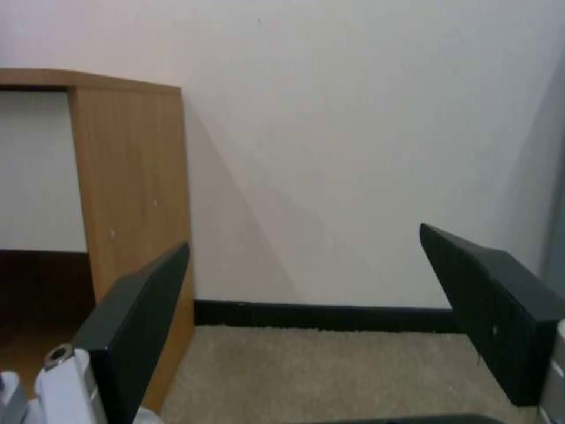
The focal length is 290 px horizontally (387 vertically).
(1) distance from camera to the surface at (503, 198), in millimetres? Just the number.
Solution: 657
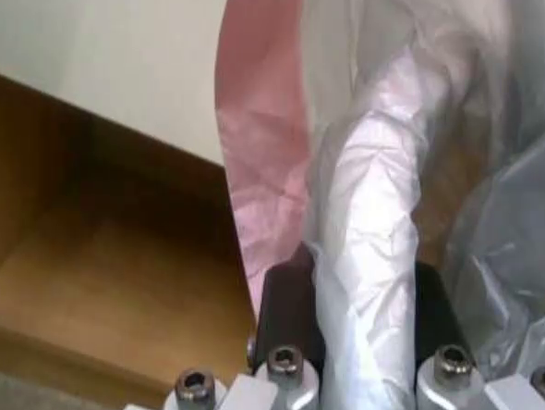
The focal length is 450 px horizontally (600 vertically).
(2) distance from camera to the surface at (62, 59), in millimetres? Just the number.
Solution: 358
